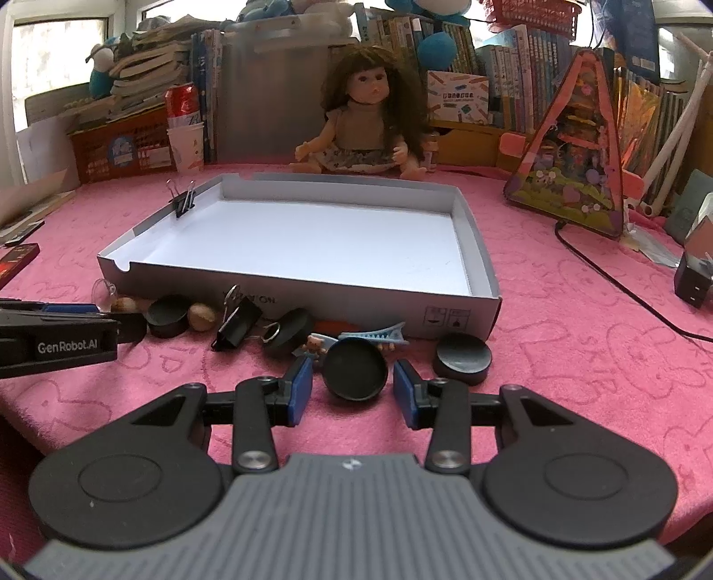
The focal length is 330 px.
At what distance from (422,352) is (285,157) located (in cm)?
52.6

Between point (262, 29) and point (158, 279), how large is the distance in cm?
58.0

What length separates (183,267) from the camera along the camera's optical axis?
0.656 feet

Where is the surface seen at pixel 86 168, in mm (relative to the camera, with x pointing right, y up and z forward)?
(-702, 305, 631)

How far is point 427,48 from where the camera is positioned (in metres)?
0.49

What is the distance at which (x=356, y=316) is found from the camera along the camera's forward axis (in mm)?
196

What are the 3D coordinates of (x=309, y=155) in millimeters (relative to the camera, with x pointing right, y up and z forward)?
(-68, 207, 507)

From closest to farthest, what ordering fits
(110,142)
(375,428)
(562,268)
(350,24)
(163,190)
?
(375,428)
(562,268)
(163,190)
(350,24)
(110,142)

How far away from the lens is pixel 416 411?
95 mm

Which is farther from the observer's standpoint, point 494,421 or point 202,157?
point 202,157

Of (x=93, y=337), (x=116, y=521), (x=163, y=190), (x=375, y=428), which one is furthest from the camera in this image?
(x=163, y=190)

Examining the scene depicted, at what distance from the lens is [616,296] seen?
23.9 centimetres

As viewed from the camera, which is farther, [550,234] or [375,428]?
[550,234]

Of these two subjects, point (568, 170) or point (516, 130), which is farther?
point (516, 130)

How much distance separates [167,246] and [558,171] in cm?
48.3

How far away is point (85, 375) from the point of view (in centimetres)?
15.9

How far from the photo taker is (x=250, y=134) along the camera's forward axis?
1.944 ft

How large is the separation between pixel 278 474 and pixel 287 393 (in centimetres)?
4.6

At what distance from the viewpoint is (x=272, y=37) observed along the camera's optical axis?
50.7cm

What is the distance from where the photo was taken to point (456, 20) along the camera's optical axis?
19.84 inches

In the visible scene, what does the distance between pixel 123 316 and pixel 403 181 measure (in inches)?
12.51

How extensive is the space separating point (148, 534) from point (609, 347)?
0.27m

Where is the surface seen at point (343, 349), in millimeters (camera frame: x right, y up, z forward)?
(-4, -34, 171)
